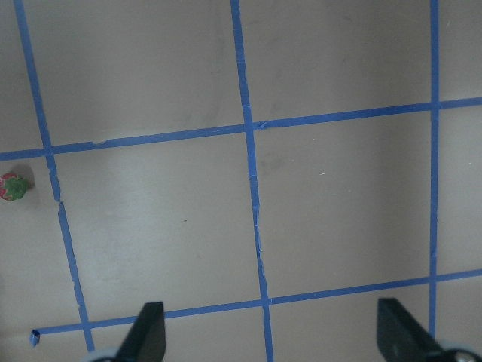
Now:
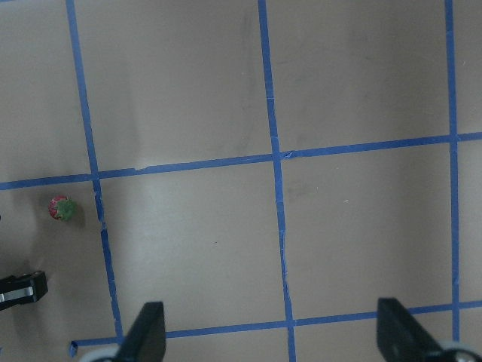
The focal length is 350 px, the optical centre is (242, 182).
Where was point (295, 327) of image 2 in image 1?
[270, 306]
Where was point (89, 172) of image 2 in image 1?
[41, 147]
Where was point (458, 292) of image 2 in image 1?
[435, 264]
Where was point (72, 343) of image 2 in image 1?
[33, 332]
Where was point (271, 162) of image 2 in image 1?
[243, 133]
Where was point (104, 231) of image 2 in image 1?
[61, 211]
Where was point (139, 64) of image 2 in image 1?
[92, 23]
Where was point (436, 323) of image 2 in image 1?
[413, 297]
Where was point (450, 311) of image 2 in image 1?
[427, 284]
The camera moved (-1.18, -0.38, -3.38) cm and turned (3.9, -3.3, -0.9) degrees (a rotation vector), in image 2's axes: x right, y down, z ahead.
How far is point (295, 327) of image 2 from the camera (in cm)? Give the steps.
Same point in image 1: (270, 306)
Lens distortion: small
Corrected for the turn = (270, 306) rotated by (-3.9, 3.3, 0.9) degrees = (289, 335)
Shift in y = 335 − 327 = 8 px, too small to triangulate
Estimated depth ≈ 50.0 cm
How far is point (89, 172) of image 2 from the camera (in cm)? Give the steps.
Same point in image 1: (41, 147)
Lens distortion: small
Corrected for the turn = (41, 147) rotated by (-3.9, 3.3, 0.9) degrees = (68, 169)
Shift in x = 68 − 89 = -21 px
Pixels from centre = 68 − 242 = -174 px
Depth = (focal length × move right − pixels from centre × move ahead) / shift = (350 × (-1.18) − (-174) × (-3.38)) / (-21) = (-413 − 588.12) / (-21) = -1001.12 / (-21) = 47.7 cm
